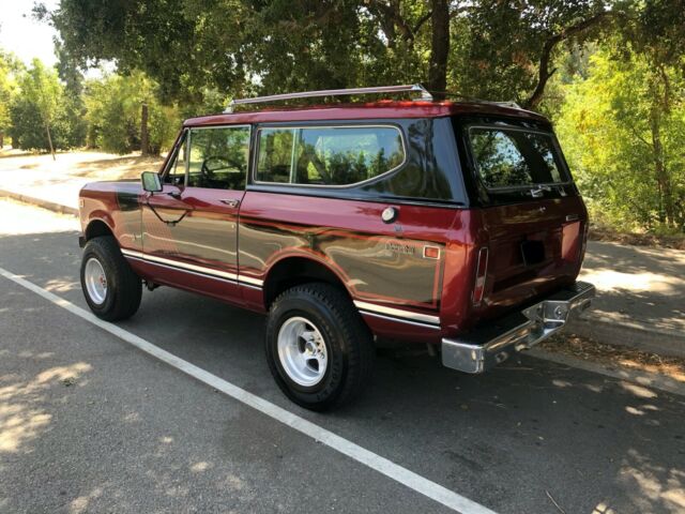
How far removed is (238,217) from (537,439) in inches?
99.5

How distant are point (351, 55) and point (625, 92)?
8871 mm

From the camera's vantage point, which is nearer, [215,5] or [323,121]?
[323,121]

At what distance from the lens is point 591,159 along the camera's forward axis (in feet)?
53.4

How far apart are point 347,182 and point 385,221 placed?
474mm

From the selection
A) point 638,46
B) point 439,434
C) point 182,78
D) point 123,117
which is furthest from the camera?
point 123,117

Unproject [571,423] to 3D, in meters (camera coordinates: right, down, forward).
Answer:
(1.50, 1.09, 3.53)

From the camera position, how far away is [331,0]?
6566mm

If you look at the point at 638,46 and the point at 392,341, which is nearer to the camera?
the point at 392,341

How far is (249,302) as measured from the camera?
4125 mm

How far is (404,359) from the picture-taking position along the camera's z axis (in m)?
4.60

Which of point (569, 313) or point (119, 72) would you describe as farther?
point (119, 72)

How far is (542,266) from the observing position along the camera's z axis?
3.57m

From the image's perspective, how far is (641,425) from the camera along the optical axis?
138 inches

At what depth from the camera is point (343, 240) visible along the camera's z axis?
3.34 meters

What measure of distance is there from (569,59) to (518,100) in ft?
10.8

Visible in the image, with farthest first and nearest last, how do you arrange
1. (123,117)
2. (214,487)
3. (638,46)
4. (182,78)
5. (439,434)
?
(123,117) → (182,78) → (638,46) → (439,434) → (214,487)

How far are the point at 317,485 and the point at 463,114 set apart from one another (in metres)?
2.24

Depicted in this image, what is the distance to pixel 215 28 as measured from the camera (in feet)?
24.0

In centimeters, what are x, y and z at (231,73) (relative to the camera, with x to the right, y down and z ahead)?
(-182, -301, 883)

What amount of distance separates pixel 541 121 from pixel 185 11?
5487mm

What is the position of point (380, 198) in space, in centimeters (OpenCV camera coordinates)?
(23, -35, 327)

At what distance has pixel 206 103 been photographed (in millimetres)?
12344
